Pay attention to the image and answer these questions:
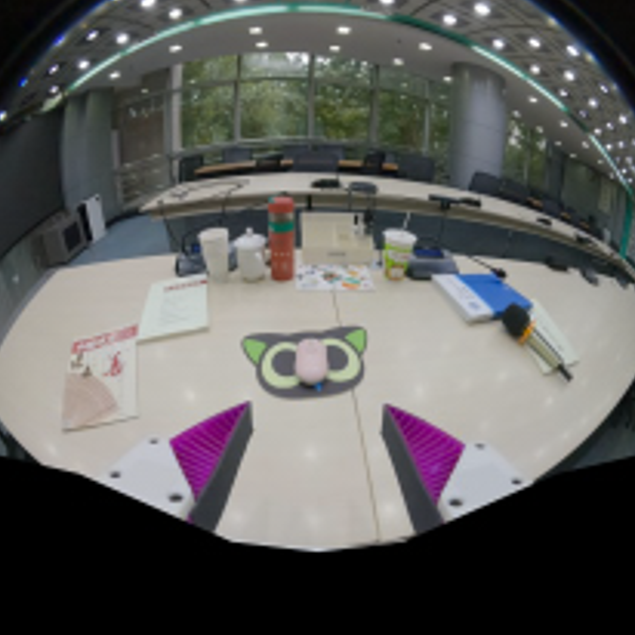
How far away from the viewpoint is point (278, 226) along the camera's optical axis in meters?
0.64

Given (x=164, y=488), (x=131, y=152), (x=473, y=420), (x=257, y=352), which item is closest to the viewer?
(x=164, y=488)

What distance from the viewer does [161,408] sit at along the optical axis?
0.39 m

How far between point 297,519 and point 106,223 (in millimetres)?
5482

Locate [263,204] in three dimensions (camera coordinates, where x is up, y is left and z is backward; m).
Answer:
(0.749, 0.361, -1.669)

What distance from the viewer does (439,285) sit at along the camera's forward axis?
711 mm

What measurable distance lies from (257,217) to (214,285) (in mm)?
1360

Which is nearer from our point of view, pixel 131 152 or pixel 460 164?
pixel 460 164

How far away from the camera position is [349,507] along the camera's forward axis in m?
0.29

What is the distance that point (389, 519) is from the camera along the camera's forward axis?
0.27 m

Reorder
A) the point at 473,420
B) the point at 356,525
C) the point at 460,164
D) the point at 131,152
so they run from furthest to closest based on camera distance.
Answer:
1. the point at 131,152
2. the point at 460,164
3. the point at 473,420
4. the point at 356,525

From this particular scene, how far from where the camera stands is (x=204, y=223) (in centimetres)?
194.1

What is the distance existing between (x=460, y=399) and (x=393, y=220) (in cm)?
199.3

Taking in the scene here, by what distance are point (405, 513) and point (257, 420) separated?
26.4 centimetres

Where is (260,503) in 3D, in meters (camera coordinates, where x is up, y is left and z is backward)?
(-0.249, 0.075, -0.288)

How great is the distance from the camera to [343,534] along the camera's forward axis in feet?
0.84

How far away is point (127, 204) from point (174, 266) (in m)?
5.17

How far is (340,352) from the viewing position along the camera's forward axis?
0.52 meters

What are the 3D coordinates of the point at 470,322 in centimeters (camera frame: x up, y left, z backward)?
(-1.5, -38.6, -60.6)

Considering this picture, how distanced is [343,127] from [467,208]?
3.73m

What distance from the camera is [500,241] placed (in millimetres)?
2397

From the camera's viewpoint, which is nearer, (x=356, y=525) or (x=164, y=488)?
(x=164, y=488)

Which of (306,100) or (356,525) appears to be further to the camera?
(306,100)
